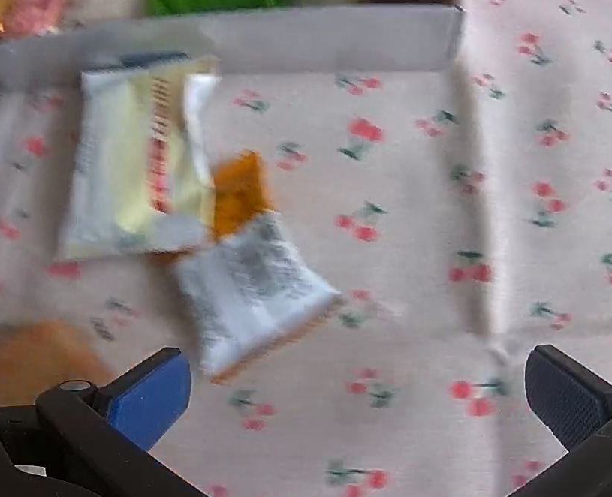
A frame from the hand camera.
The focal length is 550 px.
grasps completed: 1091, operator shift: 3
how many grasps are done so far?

1091 grasps have been completed.

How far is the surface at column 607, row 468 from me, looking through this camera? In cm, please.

6.2 cm

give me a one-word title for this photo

Packets

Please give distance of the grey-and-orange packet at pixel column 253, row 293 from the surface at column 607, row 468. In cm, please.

13.4 cm

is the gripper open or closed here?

The gripper is open.

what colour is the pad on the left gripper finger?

The left finger's pad is blue.

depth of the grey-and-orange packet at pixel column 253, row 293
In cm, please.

18.4 cm

